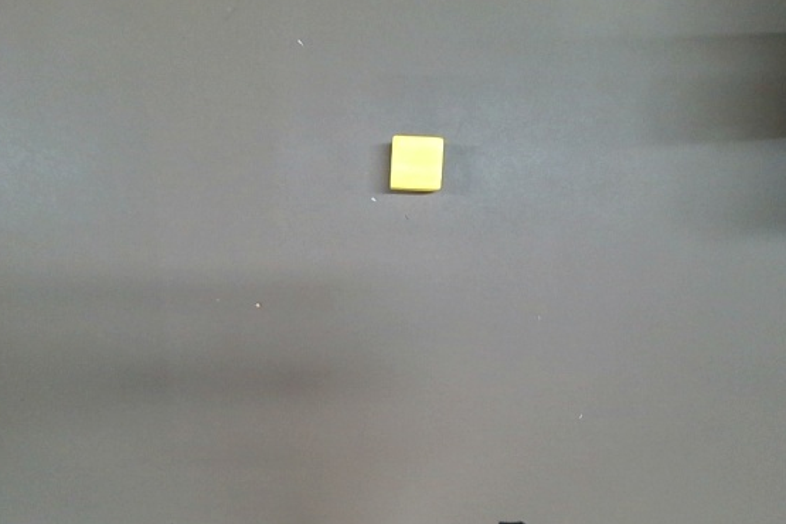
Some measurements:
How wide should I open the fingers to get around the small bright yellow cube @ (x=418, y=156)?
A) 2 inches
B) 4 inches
A
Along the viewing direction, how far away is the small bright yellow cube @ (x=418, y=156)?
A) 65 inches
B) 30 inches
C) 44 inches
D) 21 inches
D
